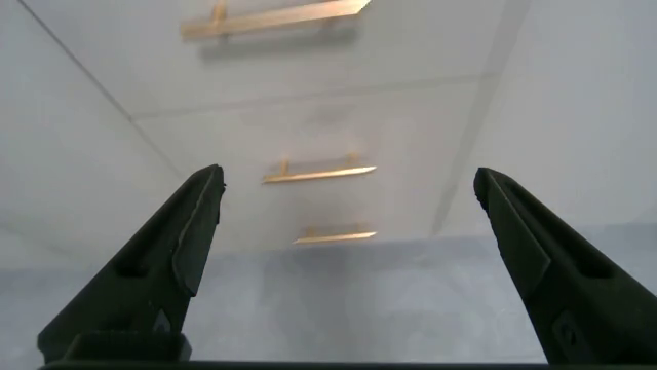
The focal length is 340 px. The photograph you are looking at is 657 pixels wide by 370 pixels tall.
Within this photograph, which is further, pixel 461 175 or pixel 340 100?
pixel 461 175

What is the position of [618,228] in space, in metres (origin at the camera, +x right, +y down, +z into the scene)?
(0.700, 0.106, 0.802)

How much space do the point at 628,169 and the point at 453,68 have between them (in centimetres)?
43.6

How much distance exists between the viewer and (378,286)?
2.671 ft

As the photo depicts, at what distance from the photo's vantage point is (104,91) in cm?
36.1

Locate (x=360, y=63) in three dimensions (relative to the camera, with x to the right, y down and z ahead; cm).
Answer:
(3.6, -12.7, 35.3)

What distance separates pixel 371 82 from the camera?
37.7cm

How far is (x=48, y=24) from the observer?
29.6 centimetres

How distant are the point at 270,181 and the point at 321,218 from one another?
6.48 inches

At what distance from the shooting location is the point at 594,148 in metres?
0.510

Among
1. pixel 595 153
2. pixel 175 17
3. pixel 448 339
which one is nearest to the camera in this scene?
pixel 175 17

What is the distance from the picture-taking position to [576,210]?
27.29 inches

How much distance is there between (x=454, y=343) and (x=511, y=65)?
1.964 ft

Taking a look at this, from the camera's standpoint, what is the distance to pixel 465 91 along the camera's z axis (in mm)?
399

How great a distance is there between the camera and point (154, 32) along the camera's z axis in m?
0.309

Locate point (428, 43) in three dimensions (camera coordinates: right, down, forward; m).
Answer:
(0.103, -0.143, 0.340)

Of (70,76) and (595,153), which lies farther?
(595,153)

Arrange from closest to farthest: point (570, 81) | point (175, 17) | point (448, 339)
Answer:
1. point (175, 17)
2. point (570, 81)
3. point (448, 339)

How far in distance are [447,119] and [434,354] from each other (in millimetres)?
536

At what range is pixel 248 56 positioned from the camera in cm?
33.6

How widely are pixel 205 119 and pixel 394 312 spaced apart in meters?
0.606

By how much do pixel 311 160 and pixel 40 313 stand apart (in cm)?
97.0

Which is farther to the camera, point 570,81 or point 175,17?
point 570,81
